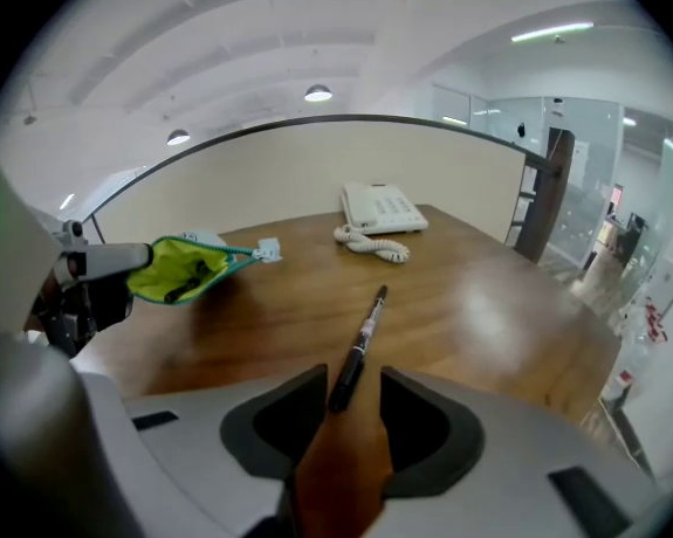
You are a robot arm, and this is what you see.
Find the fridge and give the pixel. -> The camera can't see the fridge from here.
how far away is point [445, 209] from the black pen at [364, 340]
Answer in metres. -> 0.618 m
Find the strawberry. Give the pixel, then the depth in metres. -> I can't see the strawberry here.
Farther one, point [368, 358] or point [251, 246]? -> point [251, 246]
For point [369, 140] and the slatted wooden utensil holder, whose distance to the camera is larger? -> No slatted wooden utensil holder in view, so I can't say.
